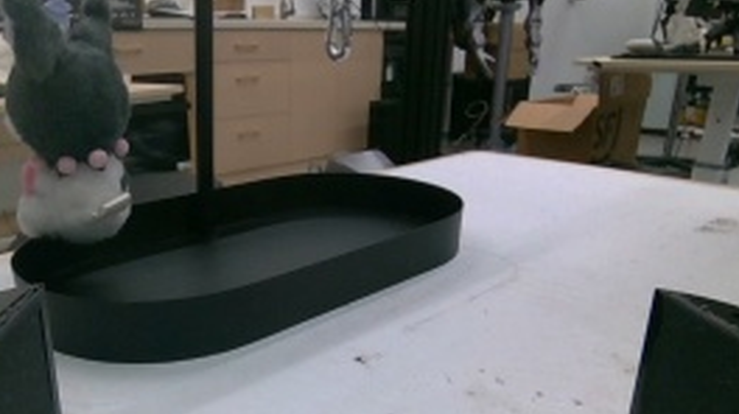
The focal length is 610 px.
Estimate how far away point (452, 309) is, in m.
0.314
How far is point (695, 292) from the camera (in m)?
0.336
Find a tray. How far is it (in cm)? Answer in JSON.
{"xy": [230, 261], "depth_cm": 38.2}
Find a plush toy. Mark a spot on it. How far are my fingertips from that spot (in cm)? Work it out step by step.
Where the fingertips would meet: at (338, 313), depth ≈ 11.2 cm
Plush toy: at (65, 88), depth ≈ 28.9 cm
Ahead = object depth - fingertip depth = 28.9 - 11.2 = 17.7 cm
Right of the fingertips ≈ -11.3 cm
Down from the fingertips ≈ -9.7 cm
Distance = √(ahead² + right² + down²) = √(17.7² + (-11.3)² + (-9.7)²) = 23.1 cm
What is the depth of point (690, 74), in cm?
174.2
